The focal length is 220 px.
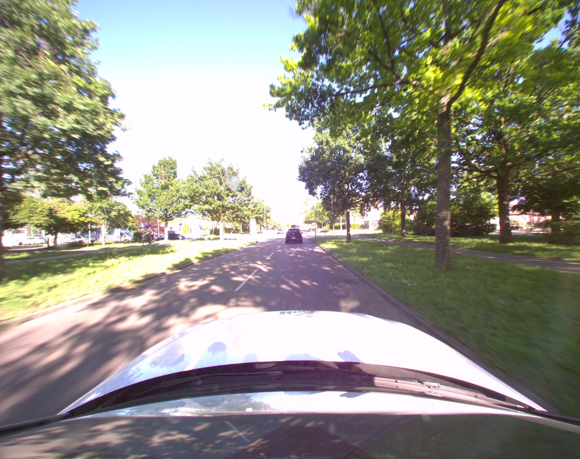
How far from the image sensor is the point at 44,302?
15.8 feet

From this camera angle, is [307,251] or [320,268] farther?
[307,251]

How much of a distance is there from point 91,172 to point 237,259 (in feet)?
23.4

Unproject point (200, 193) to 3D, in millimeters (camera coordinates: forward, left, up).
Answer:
(25742, 11125, 4039)

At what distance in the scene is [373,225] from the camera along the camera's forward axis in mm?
58709

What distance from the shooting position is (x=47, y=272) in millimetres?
8147

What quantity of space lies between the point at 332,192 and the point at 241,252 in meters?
9.11

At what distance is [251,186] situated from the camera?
27.1 meters

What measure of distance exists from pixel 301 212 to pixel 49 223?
5170 centimetres

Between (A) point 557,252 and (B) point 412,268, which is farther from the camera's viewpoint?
(A) point 557,252

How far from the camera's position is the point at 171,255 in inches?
524

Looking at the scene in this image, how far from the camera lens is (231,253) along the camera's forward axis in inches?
597

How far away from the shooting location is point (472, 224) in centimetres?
2268

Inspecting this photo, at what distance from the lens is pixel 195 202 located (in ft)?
88.9

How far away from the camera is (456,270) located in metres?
6.00

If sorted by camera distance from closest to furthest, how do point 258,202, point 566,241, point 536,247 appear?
1. point 536,247
2. point 566,241
3. point 258,202

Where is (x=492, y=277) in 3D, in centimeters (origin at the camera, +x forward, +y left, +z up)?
(550, -503, -123)

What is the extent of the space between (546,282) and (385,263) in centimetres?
377

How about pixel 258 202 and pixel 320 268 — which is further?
pixel 258 202

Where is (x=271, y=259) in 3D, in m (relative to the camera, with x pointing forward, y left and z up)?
(11.09, 1.14, -1.57)

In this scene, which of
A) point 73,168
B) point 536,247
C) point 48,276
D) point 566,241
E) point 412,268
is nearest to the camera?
point 412,268

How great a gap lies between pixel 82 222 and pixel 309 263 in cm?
2284

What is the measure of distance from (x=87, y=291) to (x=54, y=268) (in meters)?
5.53
